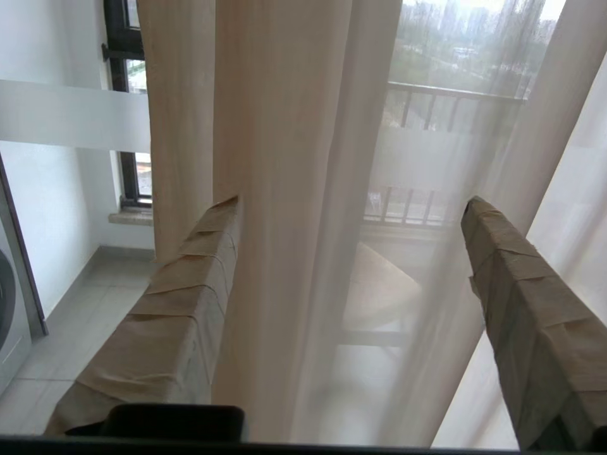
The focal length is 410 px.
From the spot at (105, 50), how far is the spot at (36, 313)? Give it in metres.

~1.13 meters.

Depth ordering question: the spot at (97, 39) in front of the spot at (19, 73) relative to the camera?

Nope.

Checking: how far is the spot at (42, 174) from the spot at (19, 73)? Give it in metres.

~0.38 meters.

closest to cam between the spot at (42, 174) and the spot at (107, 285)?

The spot at (42, 174).

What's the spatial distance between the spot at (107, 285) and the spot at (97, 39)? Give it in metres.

~1.11 meters.

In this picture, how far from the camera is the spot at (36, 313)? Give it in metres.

~1.66 meters.

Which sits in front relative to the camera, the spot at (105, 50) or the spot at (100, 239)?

The spot at (105, 50).

